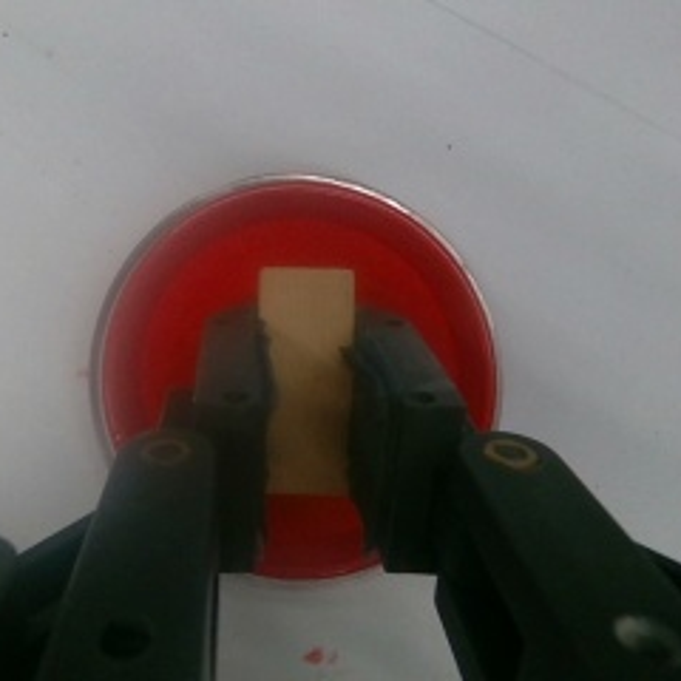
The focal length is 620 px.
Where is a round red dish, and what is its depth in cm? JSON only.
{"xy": [290, 219], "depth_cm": 12.1}
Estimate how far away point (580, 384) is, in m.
0.137
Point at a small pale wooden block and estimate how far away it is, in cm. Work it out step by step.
Location: (305, 296)
Endpoints: (306, 270), (306, 492)
Apparent size = 492 - 270 = 222 px
Actual size ≈ 3.2 cm
Depth = focal length * actual size / apparent size = 620 * 3.2 / 222 = 8.9 cm
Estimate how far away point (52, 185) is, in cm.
13.1
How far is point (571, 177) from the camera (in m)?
0.141
